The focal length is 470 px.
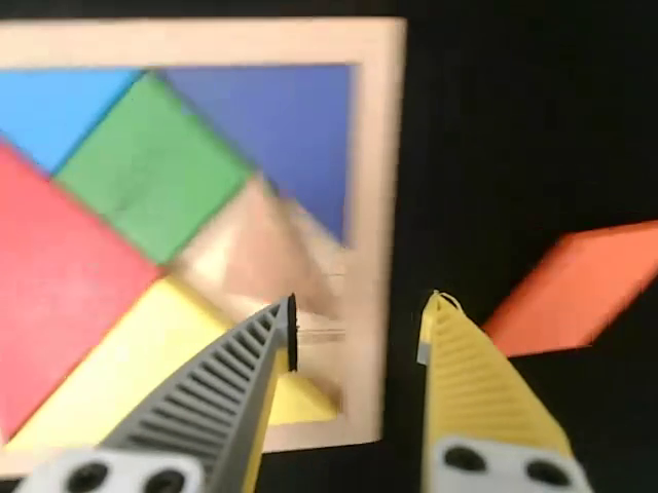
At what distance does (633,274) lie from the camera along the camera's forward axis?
14.4 centimetres

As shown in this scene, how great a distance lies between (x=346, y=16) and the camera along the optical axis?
0.120 meters

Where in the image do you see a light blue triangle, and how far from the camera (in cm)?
[51,103], 11.8 cm

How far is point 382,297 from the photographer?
5.52 inches

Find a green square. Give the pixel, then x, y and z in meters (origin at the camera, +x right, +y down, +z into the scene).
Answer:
[154, 168], at (-0.043, -0.019, 0.124)

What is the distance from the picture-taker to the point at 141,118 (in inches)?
4.75

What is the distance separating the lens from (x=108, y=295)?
0.132 meters

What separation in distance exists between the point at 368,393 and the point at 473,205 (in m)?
0.066

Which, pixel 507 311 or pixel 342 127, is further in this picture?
pixel 507 311

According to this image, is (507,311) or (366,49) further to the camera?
(507,311)

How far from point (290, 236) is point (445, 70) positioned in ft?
0.202

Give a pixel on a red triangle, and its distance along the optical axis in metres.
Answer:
[63, 288], 0.131 metres

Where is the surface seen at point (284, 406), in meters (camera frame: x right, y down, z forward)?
(-0.010, 0.051, 0.145)

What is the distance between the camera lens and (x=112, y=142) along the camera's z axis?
12.2 centimetres

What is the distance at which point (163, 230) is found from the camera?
0.423ft

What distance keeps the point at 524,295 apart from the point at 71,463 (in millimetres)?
126

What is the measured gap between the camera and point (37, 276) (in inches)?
5.12

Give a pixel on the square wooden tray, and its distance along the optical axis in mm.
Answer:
(375, 154), 128 mm

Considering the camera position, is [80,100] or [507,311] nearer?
[80,100]

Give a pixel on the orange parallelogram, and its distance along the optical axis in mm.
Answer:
(572, 288), 144 mm

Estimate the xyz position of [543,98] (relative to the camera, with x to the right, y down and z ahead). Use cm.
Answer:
(6.2, -3.9, 13.0)

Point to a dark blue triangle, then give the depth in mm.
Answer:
(284, 124), 125 mm

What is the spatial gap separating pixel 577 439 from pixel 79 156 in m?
0.180
